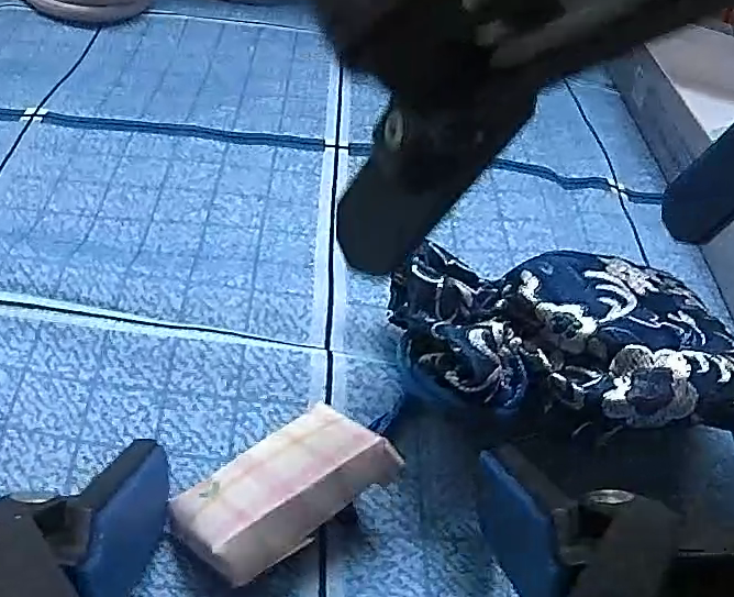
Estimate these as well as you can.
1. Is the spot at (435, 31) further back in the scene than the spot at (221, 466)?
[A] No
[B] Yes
[A] No
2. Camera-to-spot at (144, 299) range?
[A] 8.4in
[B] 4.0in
[A] 8.4in
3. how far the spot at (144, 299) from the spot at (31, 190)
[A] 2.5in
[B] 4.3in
[A] 2.5in
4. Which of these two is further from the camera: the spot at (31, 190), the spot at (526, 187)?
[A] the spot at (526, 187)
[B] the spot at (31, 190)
[A] the spot at (526, 187)
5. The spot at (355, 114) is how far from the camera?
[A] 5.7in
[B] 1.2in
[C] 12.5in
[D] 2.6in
[C] 12.5in
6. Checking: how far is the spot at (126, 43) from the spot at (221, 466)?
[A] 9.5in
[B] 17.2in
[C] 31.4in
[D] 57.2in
[A] 9.5in
